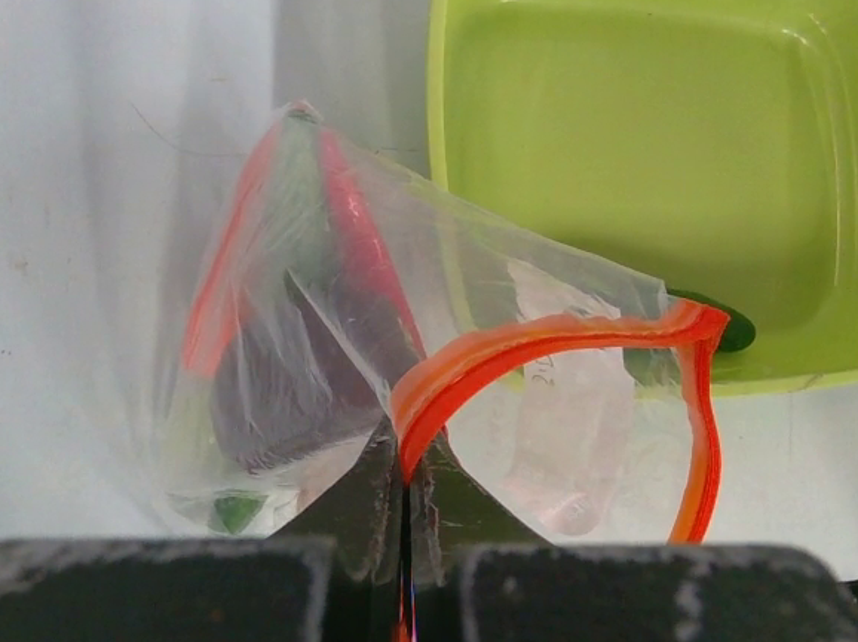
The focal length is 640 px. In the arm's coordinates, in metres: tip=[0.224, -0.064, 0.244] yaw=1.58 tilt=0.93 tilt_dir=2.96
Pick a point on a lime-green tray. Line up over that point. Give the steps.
Lime-green tray: pixel (711, 131)
Spot straight below the gripper: (316, 391)
Error right in the picture ≈ 0.277 m
Error up in the picture ≈ 0.180 m
Picture right, in the arm's axes = (cos(yaw), sin(yaw)) = (cos(1.58), sin(1.58)) = (-0.009, 1.000)
Picture up, in the arm's axes = (-sin(yaw), cos(yaw)) = (-1.000, -0.009)
Move = error right · picture right + error up · picture up = 0.277 · (-0.009, 1.000) + 0.180 · (-1.000, -0.009) = (-0.182, 0.275) m
New position = tip + move = (0.224, -0.064) + (-0.182, 0.275) = (0.042, 0.211) m
Distance to move = √((-0.182)² + 0.275²) = 0.330 m
Lined up before moving (within 0.02 m)? 0.330 ≥ 0.02, so no
